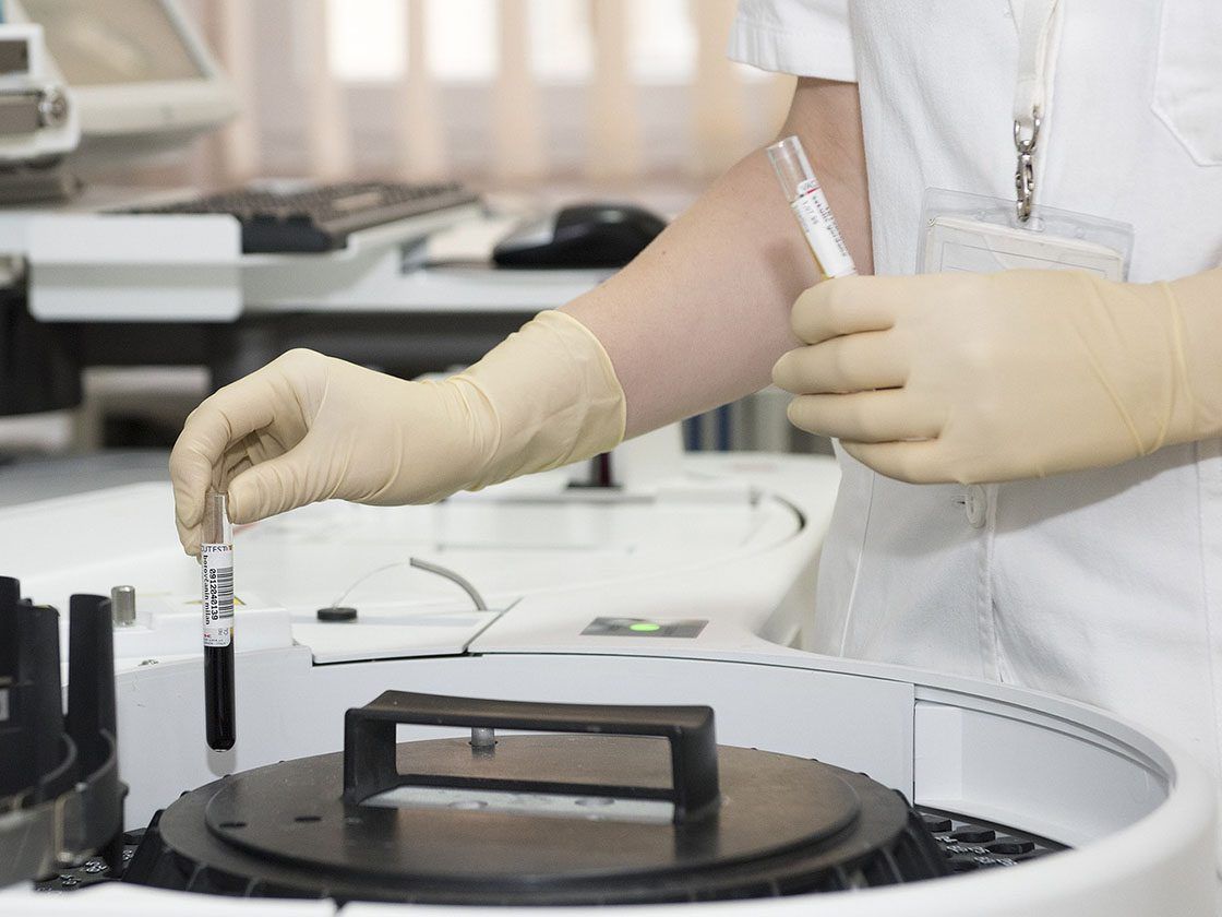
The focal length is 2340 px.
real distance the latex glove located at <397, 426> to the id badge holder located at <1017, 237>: 28.4 centimeters.
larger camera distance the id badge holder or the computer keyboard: The computer keyboard.
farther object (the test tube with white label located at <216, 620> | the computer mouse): The computer mouse.
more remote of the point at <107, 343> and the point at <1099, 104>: The point at <107, 343>.
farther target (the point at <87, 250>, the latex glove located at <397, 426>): The point at <87, 250>.
